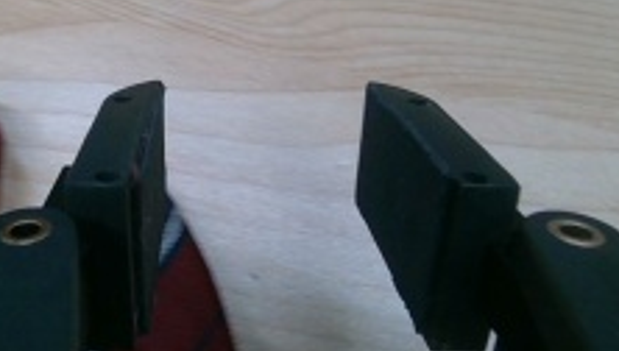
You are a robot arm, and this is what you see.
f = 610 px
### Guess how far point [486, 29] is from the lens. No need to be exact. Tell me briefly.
Point [486, 29] appears at a camera distance of 17 cm.

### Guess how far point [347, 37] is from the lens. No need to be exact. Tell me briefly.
Point [347, 37] appears at a camera distance of 17 cm.

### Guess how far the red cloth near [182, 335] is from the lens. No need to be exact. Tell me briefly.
The red cloth near [182, 335] appears at a camera distance of 13 cm.

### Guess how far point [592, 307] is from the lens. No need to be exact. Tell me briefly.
Point [592, 307] appears at a camera distance of 6 cm.

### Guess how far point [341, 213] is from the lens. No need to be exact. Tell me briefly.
Point [341, 213] appears at a camera distance of 15 cm.

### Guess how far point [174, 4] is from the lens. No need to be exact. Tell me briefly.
Point [174, 4] appears at a camera distance of 17 cm.

